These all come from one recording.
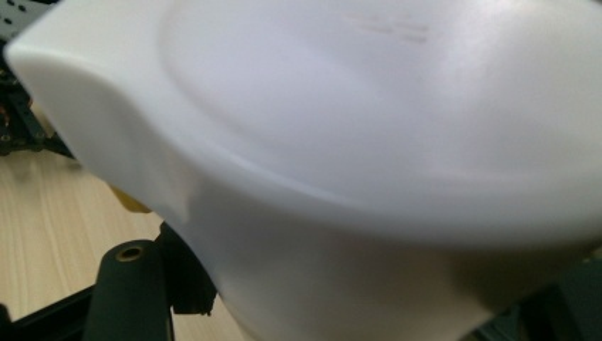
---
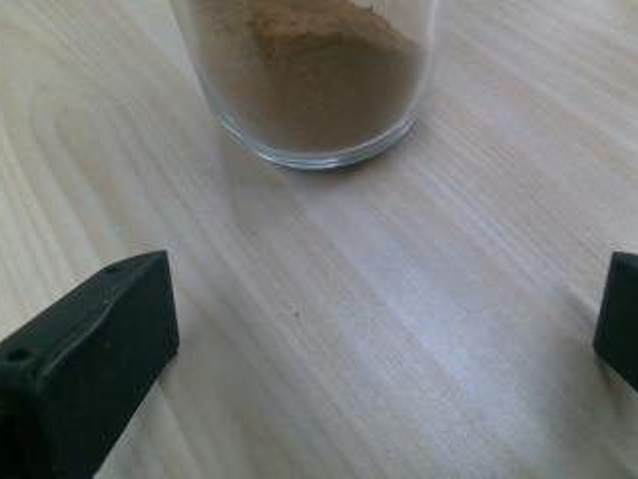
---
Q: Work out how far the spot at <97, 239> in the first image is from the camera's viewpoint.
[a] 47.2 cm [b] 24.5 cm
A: [b]
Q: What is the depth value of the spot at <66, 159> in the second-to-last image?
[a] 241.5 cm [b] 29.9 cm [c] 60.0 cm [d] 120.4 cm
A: [b]
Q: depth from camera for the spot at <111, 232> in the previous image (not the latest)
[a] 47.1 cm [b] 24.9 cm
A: [b]
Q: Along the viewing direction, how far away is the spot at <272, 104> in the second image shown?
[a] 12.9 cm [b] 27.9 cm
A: [a]
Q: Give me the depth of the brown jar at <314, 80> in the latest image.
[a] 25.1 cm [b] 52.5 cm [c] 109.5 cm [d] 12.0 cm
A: [d]
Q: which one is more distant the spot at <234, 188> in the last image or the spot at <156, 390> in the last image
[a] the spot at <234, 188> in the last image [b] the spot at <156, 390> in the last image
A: [a]
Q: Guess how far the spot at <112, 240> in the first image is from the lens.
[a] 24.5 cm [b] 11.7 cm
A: [a]
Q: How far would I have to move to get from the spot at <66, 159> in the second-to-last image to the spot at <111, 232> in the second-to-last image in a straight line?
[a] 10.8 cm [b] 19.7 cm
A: [a]
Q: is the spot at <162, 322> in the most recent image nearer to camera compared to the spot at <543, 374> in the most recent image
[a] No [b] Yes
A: [b]
